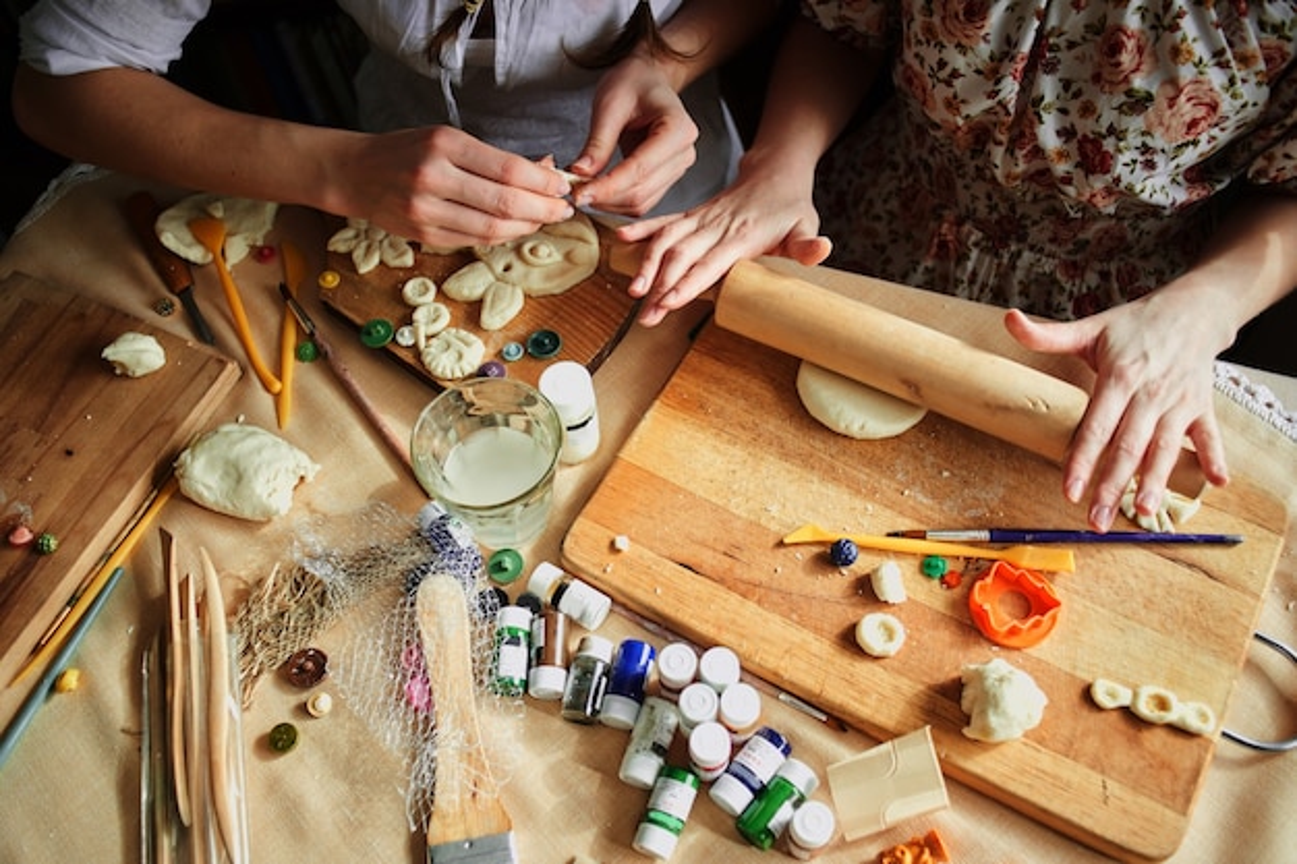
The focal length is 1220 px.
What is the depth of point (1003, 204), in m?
0.861
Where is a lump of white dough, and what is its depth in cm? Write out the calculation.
Pixel: (243, 471)
Opposite edges: (175, 467), (313, 475)
Span in pixels = √((313 − 175)² + (475 − 467)²) = 138 px
Physical span ≈ 8.2 cm
Distance = focal length × physical span ÷ span in pixels = 1220 × 8.2 ÷ 138 = 72.5 cm
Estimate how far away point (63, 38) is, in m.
0.776
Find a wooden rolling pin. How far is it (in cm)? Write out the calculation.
Pixel: (914, 365)
Opposite edges: (724, 286), (1204, 481)
Span in pixels = √((1204 − 724)² + (481 − 286)²) = 518 px
Physical span ≈ 30.6 cm
Distance = focal length × physical span ÷ span in pixels = 1220 × 30.6 ÷ 518 = 72.1 cm
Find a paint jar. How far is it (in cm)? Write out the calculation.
Pixel: (572, 409)
Opposite edges: (562, 361), (585, 458)
Span in pixels = √((585 − 562)² + (458 − 361)²) = 100 px
Physical span ≈ 5.8 cm
Distance = focal length × physical span ÷ span in pixels = 1220 × 5.8 ÷ 100 = 70.8 cm
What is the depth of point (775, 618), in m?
0.677
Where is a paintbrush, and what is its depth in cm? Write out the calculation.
Pixel: (1061, 537)
Opposite edges: (887, 533), (1240, 537)
Span in pixels = √((1240 − 887)² + (537 − 533)²) = 353 px
Physical span ≈ 19.9 cm
Distance = focal length × physical span ÷ span in pixels = 1220 × 19.9 ÷ 353 = 68.8 cm
